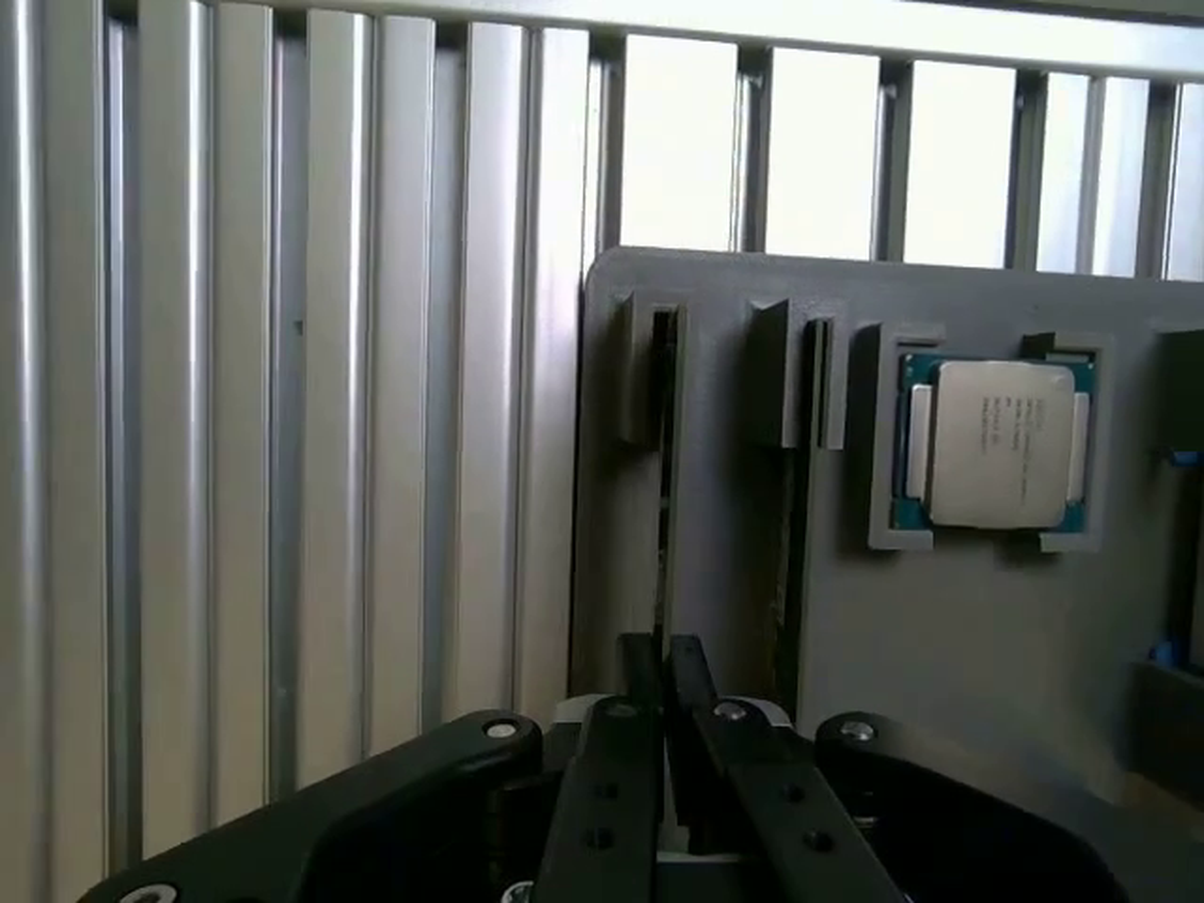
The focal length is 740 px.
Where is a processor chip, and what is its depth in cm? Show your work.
Pixel: (1001, 443)
Endpoints: (996, 527), (1006, 361)
Span in the image = sqrt((1006 - 996)^2 + (527 - 361)^2) = 166 px
Physical span: about 4.2 cm
Depth = focal length * physical span / span in the image = 740 * 4.2 / 166 = 18.7 cm
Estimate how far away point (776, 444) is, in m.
0.174
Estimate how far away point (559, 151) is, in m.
0.193
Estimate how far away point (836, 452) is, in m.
0.196
